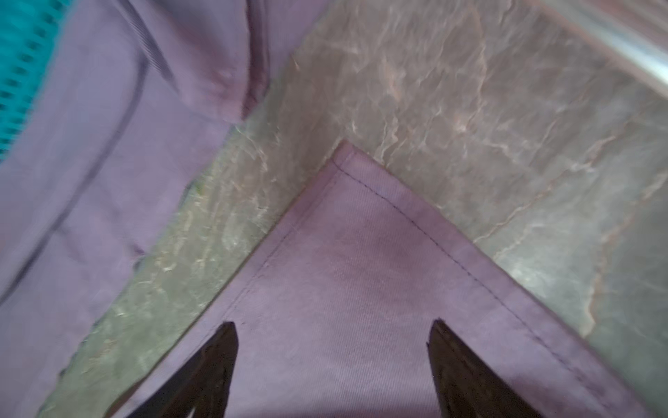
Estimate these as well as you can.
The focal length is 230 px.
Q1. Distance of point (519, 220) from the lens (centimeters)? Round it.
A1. It's about 12 centimeters away.

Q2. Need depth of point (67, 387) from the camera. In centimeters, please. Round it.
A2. About 20 centimeters.

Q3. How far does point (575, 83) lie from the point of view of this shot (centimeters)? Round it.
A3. Close to 11 centimeters.

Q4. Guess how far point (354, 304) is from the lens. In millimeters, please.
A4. Maybe 141 millimeters.

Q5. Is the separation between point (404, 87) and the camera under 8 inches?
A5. Yes.

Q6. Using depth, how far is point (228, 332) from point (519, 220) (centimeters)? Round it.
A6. They're about 14 centimeters apart.

